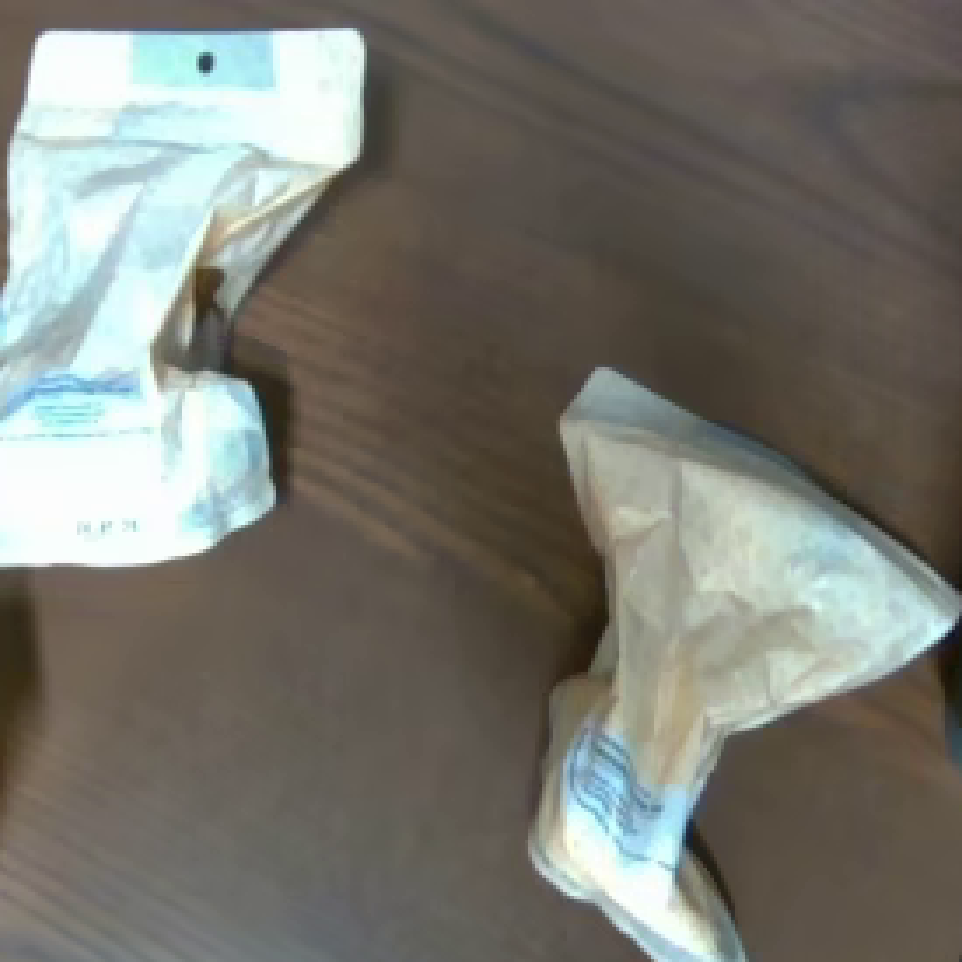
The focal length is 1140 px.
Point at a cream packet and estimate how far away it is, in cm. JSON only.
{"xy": [774, 606], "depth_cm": 38.5}
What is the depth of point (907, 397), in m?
0.442
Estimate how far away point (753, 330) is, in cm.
45.0
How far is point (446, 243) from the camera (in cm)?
46.1
